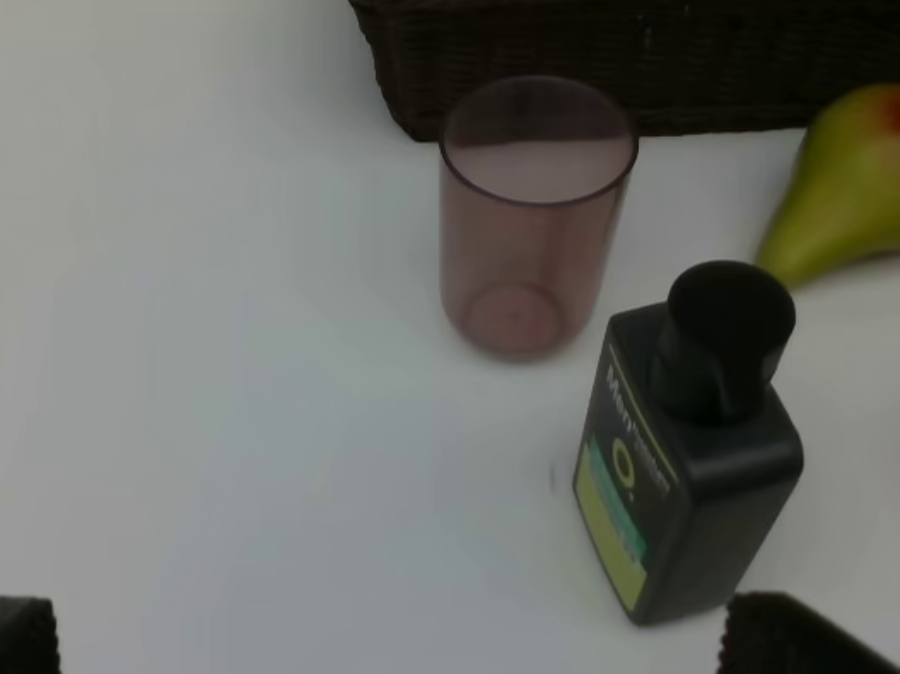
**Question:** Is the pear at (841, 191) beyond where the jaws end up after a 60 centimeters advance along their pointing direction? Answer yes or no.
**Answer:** no

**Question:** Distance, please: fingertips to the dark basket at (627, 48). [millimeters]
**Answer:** The gap is 361 millimeters.

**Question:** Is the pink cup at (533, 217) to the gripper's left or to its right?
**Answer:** For the pink cup at (533, 217), it's right.

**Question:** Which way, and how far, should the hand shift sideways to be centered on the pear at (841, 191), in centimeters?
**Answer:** Approximately 18.0 centimeters right.

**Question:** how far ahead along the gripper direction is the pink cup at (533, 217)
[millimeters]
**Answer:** 228 millimeters forward.

